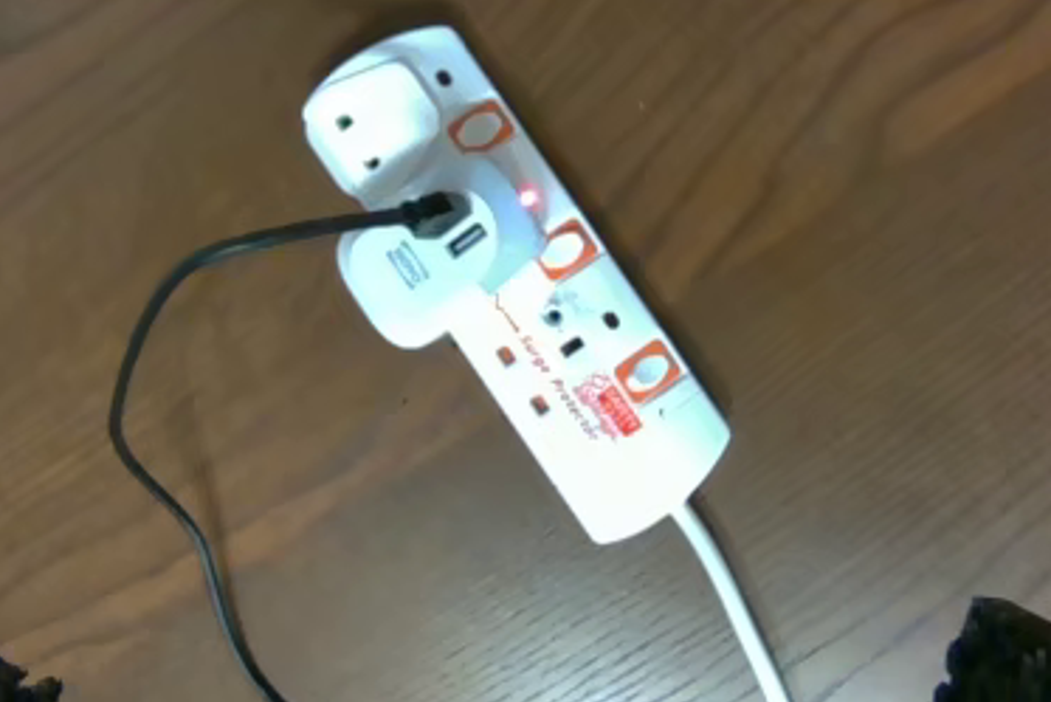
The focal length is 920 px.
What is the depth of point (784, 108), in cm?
34.1
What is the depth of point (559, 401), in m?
0.341
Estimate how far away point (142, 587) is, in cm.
41.5
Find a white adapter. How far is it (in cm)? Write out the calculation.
Position in the image: (505, 280)
Endpoints: (339, 69), (654, 523)
Apparent span = √((654 - 339)² + (523 - 69)²) = 553 px
Real span ≈ 20.6 cm
Distance from the camera = focal length × real span / apparent span = 920 × 20.6 / 553 = 34.3 cm
